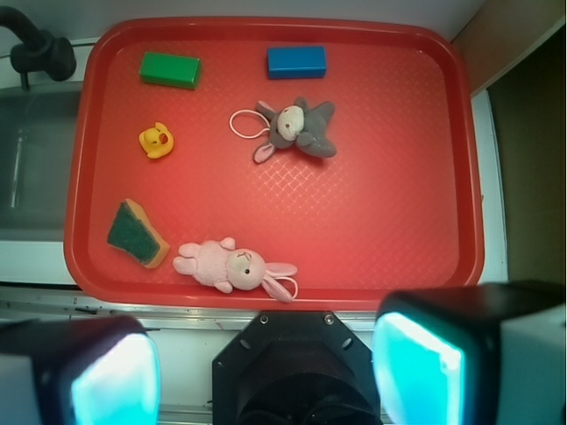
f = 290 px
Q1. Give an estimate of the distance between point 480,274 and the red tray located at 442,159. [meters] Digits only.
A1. 0.123

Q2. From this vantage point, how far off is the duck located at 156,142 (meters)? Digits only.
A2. 0.284

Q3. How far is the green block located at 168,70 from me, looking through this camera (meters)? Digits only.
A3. 0.299

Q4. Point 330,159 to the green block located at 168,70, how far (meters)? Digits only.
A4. 0.193

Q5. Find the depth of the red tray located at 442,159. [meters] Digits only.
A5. 0.301

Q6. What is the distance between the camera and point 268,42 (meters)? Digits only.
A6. 0.318

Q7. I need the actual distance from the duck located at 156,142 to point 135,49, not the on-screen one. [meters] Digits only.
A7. 0.126

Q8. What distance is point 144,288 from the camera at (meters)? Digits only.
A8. 0.279

